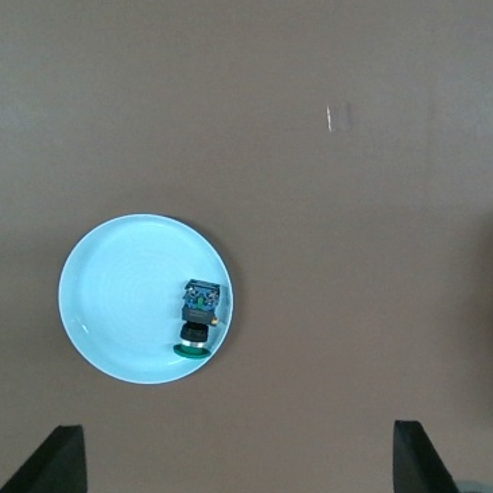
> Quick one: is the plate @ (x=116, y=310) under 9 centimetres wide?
No.
